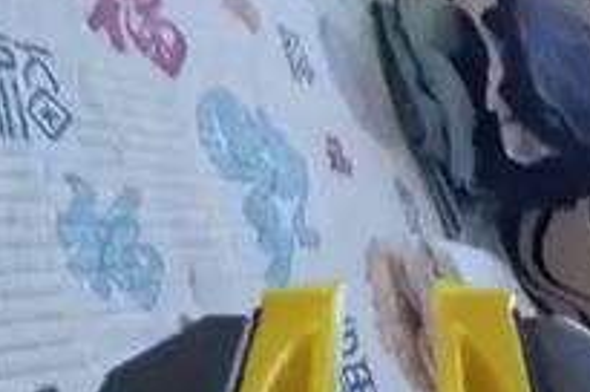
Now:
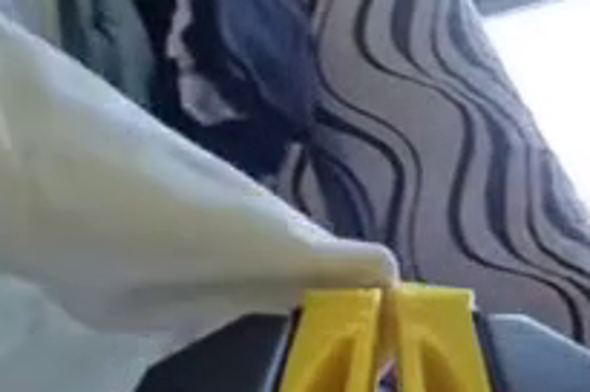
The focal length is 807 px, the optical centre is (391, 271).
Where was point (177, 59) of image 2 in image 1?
[496, 111]
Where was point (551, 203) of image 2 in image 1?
out of view
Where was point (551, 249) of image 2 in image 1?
out of view
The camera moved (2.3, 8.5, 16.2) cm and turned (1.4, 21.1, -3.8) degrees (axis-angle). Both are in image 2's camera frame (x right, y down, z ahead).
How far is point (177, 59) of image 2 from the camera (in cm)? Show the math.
In image 1: (496, 111)
Lens distortion: too large to triangulate
Depth by eye: about 121.3 cm
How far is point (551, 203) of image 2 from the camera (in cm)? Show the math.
In image 1: out of view, so can't triangulate
Depth by eye: about 163.3 cm
